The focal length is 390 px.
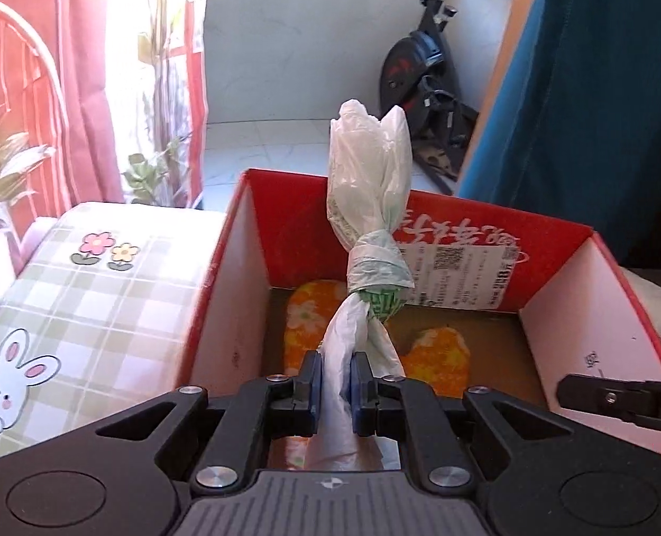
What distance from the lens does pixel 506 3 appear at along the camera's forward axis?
124.2 centimetres

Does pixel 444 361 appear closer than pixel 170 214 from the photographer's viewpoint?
Yes

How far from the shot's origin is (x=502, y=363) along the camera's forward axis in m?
0.335

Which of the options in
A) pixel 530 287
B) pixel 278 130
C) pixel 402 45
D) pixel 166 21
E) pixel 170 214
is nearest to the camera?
pixel 530 287

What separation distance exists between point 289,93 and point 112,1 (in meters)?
1.562

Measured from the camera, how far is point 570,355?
293 mm

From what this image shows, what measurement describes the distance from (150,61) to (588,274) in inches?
27.89

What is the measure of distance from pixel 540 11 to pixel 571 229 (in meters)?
0.238

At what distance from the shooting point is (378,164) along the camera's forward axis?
0.698ft

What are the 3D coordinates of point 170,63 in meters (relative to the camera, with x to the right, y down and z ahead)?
(-0.310, -0.396, 0.642)

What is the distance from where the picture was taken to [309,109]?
6.371ft

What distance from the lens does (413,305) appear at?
366mm

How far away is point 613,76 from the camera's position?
0.316 metres

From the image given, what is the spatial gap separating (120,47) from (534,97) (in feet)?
1.847

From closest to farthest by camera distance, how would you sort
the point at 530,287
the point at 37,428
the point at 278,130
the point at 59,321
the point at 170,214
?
the point at 37,428, the point at 59,321, the point at 530,287, the point at 170,214, the point at 278,130

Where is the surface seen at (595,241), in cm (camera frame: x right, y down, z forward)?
(24.1, -2.4, 30.0)

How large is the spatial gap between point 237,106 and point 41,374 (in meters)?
1.827

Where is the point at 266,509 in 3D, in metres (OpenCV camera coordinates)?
(-0.010, 0.037, 0.052)

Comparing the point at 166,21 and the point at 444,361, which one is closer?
the point at 444,361

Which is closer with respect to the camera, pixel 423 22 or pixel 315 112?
pixel 423 22

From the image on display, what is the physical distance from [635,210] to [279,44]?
68.21 inches

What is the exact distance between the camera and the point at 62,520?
0.133 feet

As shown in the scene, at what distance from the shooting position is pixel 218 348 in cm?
20.1
